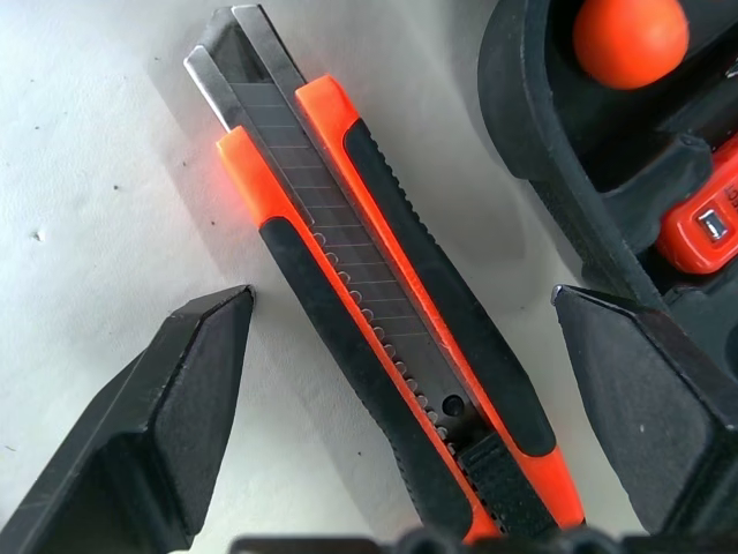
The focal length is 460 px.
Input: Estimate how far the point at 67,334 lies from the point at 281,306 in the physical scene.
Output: 4.6 cm
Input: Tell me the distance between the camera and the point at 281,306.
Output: 10.5 cm
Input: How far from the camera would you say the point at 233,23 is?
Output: 8.9 cm
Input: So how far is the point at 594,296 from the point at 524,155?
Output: 3.2 cm
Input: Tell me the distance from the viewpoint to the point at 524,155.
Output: 9.4 cm
